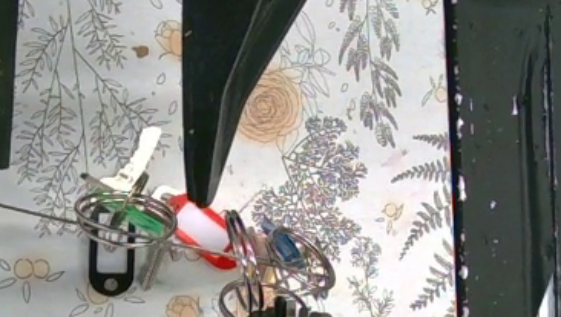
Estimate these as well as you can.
Prompt: What distance is the spot at pixel (239, 141) from the camera at? Answer in a sentence.
Response: It's 0.35 m away.

Prompt: Range to the spot at pixel (129, 158)? Tell me briefly.
Response: 0.34 m or so.

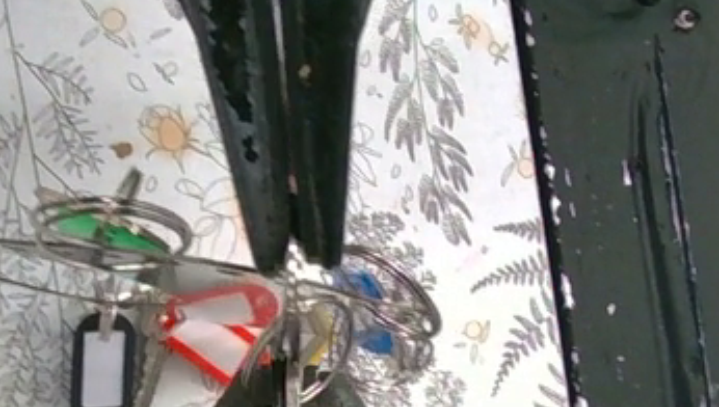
Prompt: What distance is the spot at pixel (69, 115) from the camera at? Answer in a sentence.
Response: It's 0.33 m away.

Prompt: Range to the spot at pixel (584, 277)? Tell me briefly.
Response: 0.38 m or so.

